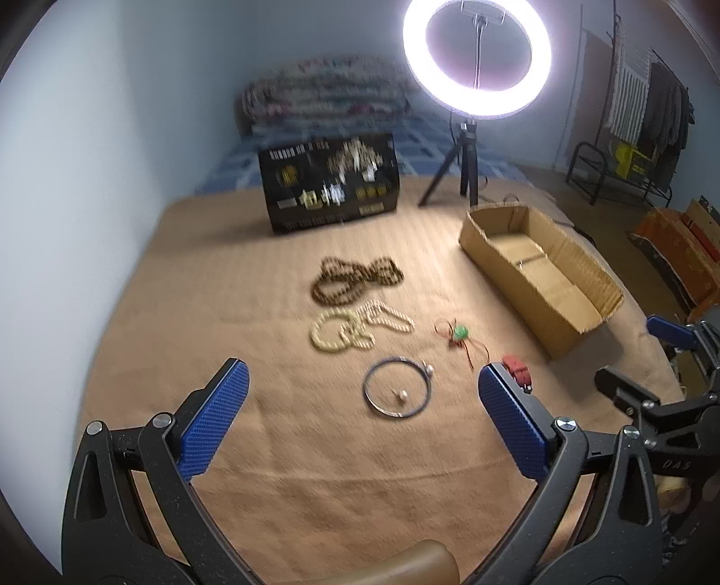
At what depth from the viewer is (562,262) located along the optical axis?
392mm

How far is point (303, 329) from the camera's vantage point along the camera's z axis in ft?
1.077

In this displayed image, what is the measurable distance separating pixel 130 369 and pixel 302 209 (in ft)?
1.198

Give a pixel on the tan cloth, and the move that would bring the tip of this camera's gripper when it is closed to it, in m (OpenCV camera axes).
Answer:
(203, 293), offset (-0.234, -0.021, 0.235)

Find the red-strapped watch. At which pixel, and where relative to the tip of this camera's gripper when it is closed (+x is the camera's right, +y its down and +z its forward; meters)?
(518, 371), offset (0.153, 0.051, 0.098)

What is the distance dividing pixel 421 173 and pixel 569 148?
197.3 centimetres

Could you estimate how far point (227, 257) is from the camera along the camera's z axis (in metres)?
0.421

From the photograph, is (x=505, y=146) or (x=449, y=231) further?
(x=505, y=146)

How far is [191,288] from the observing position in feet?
1.215

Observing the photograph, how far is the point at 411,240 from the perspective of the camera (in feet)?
1.489

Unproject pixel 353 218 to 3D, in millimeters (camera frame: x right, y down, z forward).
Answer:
(-12, -118, 487)

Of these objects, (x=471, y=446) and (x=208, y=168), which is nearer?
(x=471, y=446)

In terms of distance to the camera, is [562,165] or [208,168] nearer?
[208,168]

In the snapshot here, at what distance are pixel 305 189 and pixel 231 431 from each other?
364 mm

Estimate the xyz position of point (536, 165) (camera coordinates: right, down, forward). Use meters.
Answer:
(1.403, -0.943, 1.749)

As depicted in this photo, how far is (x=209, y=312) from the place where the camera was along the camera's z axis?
0.342 meters

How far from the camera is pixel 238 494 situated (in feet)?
0.618

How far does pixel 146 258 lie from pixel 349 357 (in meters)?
0.437

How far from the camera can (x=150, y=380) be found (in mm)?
260
